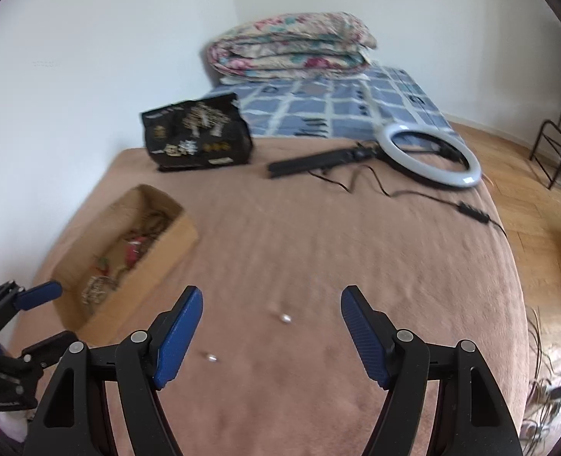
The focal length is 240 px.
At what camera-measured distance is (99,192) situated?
1.631ft

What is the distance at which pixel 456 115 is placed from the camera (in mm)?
1148

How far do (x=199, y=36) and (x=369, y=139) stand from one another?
3.141 feet

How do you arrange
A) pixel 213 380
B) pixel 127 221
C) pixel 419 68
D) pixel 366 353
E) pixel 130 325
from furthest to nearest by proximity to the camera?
pixel 419 68
pixel 127 221
pixel 130 325
pixel 213 380
pixel 366 353

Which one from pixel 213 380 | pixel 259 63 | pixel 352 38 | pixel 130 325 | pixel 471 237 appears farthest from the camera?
pixel 259 63

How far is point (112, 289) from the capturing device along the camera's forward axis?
0.980 feet

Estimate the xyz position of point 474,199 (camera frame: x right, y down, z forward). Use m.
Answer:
(0.371, -0.054, 0.336)

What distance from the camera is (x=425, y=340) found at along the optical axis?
0.698ft

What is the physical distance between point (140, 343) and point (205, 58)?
1232 millimetres

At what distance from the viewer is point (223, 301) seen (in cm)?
28.1

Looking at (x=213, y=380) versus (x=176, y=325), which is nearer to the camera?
(x=176, y=325)

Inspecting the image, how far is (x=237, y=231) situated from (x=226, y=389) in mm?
225

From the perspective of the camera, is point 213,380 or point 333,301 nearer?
point 213,380

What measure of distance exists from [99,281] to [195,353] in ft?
0.74

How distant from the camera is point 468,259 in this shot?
0.27m

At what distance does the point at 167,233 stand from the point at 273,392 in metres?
0.23

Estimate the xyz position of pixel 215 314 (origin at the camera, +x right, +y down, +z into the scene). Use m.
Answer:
(-0.080, 0.106, 0.271)

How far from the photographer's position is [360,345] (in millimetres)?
86

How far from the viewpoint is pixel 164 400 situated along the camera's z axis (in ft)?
0.65

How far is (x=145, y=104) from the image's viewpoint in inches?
25.61

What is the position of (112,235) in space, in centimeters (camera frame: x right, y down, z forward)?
(-31.2, 1.5, 36.1)

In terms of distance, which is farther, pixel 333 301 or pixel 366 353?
pixel 333 301

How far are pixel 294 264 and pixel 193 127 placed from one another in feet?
1.10
